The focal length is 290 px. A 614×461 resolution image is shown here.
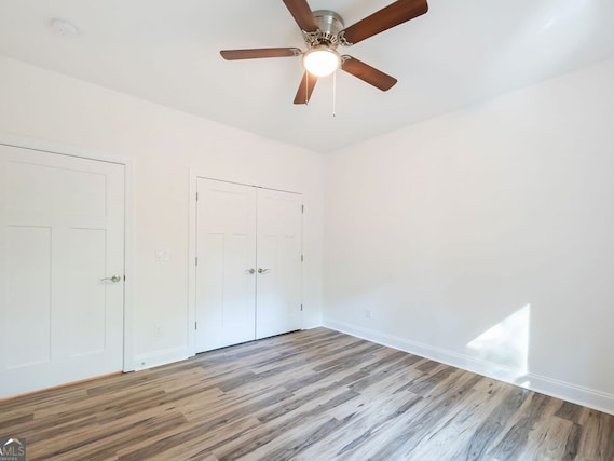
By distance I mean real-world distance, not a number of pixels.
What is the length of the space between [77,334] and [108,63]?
2365 mm

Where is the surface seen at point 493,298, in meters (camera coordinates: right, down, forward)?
(1.84, 0.67, 2.92)

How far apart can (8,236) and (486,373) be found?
4.46 meters

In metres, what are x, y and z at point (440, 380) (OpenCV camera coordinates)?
(1.29, 1.45, 2.85)

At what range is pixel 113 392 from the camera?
248 centimetres

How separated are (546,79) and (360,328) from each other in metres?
3.35

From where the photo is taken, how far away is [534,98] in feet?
8.88

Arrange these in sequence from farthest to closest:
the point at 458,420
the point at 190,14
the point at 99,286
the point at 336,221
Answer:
the point at 336,221, the point at 99,286, the point at 458,420, the point at 190,14

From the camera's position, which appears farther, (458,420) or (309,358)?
(309,358)

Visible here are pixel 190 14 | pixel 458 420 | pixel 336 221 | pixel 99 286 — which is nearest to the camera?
pixel 190 14

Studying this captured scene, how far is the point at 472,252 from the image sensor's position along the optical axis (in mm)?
3081

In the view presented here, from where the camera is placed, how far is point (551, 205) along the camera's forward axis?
103 inches

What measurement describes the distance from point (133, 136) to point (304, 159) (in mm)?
2302

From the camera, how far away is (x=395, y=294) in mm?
3700

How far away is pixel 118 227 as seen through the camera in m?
2.81

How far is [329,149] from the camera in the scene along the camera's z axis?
450 cm

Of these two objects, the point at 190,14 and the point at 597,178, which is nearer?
the point at 190,14

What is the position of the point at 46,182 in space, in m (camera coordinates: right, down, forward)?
(-2.24, -0.41, 2.47)

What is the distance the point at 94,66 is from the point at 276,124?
1815 mm

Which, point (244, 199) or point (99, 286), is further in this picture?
point (244, 199)

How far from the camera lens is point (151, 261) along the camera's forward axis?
3.01 metres

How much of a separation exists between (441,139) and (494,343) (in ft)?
7.23

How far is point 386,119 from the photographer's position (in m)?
3.41
